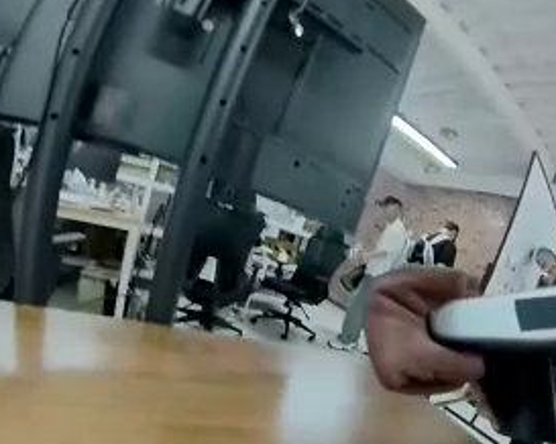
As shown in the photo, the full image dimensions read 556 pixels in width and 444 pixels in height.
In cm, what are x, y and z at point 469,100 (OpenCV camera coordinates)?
(172.4, -123.0, 272.8)

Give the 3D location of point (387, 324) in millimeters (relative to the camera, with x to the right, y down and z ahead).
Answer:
(64, 56, 164)

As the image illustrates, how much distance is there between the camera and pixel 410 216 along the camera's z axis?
444.9cm

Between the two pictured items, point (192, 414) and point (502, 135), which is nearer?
point (192, 414)

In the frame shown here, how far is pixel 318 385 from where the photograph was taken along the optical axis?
397 mm

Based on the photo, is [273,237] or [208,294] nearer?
[208,294]

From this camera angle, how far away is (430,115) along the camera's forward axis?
329.3 centimetres

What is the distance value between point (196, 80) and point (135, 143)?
0.150 m

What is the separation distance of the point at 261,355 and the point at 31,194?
407mm

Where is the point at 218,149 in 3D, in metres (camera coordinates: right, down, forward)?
(-0.088, -0.111, 0.484)

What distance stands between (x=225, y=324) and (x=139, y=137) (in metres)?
2.113

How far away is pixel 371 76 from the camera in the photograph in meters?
0.750

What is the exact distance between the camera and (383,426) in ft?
1.078

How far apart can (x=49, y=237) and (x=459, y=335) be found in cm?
49.4

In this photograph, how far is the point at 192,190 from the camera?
466 millimetres

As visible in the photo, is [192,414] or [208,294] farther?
[208,294]

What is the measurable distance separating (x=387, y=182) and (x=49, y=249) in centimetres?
463.2

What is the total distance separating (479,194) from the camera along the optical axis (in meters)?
3.639

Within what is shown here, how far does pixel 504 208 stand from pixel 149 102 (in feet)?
13.057

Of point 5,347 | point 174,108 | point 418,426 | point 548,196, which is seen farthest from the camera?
point 548,196

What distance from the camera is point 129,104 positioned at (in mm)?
500

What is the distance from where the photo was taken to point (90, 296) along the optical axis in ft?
6.779

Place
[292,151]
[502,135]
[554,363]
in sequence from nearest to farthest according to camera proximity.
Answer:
[554,363]
[292,151]
[502,135]
